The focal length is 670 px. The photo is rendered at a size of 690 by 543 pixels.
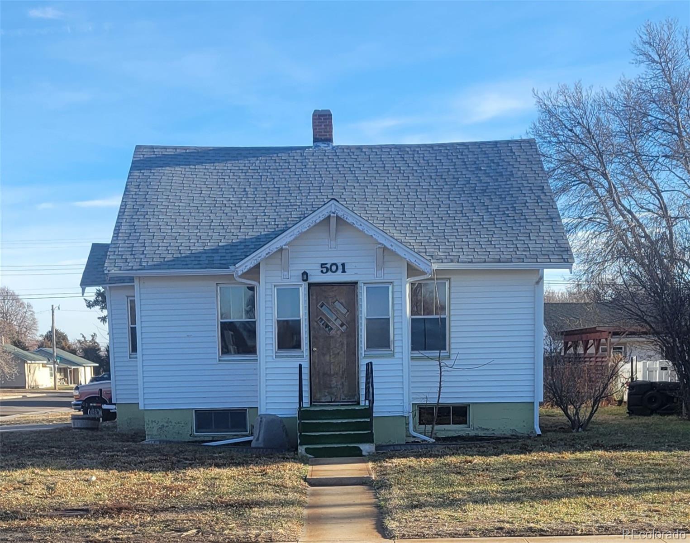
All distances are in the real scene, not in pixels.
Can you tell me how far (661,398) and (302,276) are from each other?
418 inches

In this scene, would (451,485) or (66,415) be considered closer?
(451,485)

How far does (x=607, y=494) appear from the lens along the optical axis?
8086 mm

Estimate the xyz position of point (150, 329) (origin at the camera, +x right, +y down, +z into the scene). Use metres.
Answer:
(-4.07, 1.22, 13.97)

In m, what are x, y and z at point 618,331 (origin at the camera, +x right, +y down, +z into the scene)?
(10.08, 2.19, 24.53)

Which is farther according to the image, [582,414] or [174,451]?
[582,414]

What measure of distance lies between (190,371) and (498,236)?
23.1ft

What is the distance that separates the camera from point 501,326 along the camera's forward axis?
538 inches

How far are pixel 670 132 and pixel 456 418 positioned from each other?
18.9 metres

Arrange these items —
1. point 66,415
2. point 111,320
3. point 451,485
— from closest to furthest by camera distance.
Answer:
point 451,485 < point 111,320 < point 66,415

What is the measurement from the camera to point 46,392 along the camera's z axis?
52.8 m

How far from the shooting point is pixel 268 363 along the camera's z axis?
42.1ft

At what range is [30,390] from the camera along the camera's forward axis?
194 ft

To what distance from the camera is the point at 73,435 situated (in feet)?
50.6

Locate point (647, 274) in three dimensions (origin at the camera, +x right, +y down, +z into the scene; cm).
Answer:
(725, 7, 1598)

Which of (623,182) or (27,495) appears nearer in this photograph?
(27,495)

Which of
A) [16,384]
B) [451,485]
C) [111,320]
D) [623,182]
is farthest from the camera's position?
[16,384]

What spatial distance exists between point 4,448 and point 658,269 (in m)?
15.1

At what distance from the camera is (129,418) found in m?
16.4

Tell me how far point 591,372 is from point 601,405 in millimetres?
6605

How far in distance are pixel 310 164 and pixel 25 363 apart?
5616 centimetres

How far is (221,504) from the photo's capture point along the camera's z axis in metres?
8.03

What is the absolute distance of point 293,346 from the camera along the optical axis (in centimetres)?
1303
